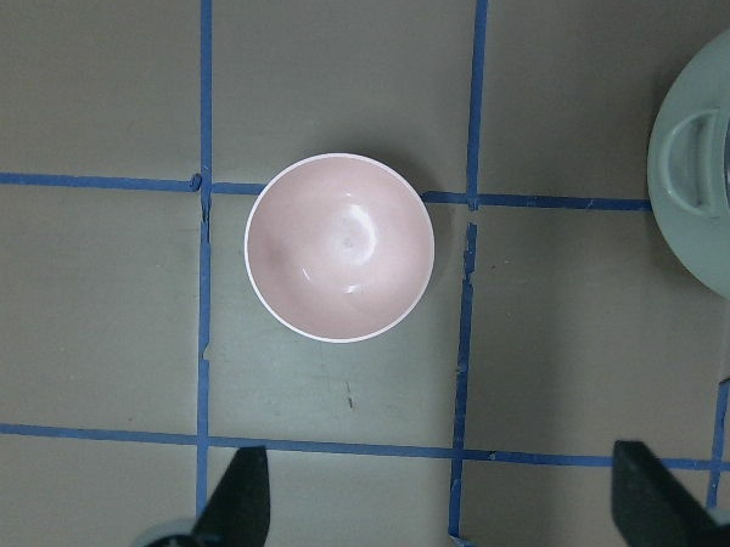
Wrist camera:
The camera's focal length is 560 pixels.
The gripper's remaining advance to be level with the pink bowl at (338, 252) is 35 centimetres.
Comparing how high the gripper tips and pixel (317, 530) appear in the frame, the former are higher.
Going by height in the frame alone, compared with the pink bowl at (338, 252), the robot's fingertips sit lower.
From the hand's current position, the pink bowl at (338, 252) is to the left.
